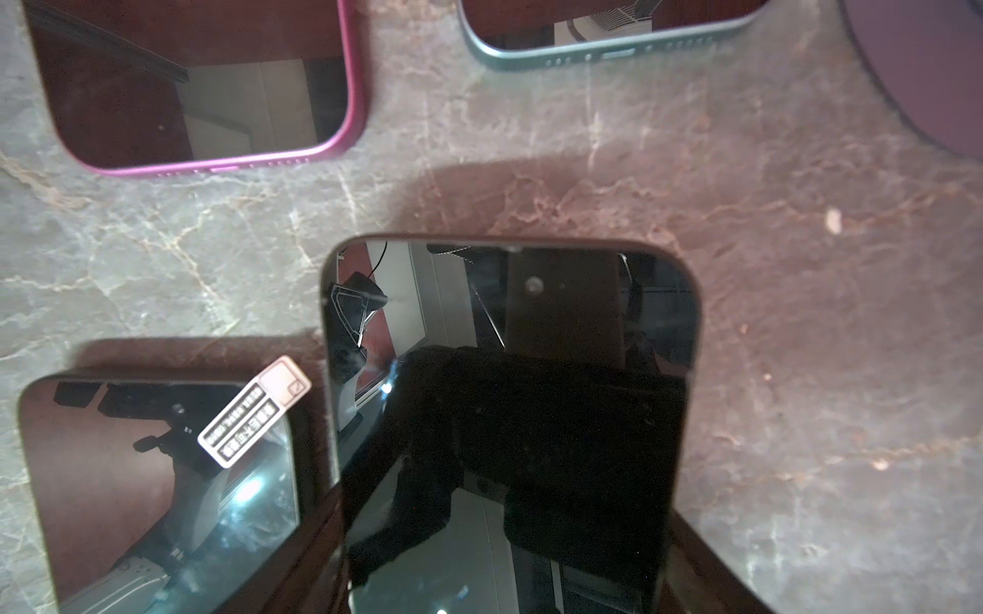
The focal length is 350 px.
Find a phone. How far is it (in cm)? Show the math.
Pixel: (516, 33)
Edge pixels: (465, 34), (732, 34)
Apparent size = 732 - 465 = 267 px
Physical size ≈ 6.0 cm
Distance from the camera = focal length * physical size / apparent size = 350 * 6.0 / 267 = 7.9 cm
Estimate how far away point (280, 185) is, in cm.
8.7
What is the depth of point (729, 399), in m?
0.093
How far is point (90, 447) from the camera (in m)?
0.096
